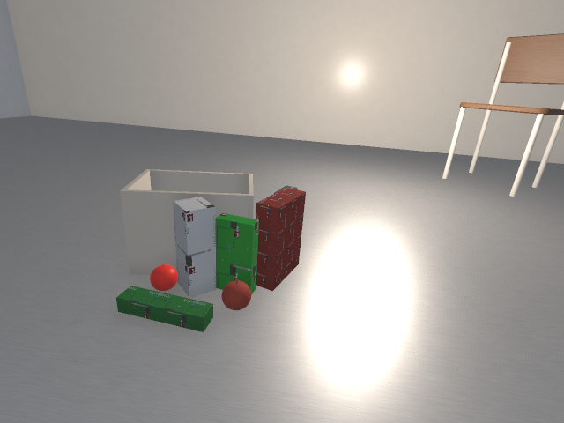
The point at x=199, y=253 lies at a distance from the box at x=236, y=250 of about 3.2 inches.
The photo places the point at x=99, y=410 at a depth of 18.2 inches.
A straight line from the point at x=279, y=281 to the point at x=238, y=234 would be 7.3 inches long.
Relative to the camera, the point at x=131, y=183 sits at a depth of 29.9 inches.
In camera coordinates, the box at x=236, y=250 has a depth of 27.7 inches.
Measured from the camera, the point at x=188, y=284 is 27.8 inches away.
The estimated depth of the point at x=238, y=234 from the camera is 27.1 inches.
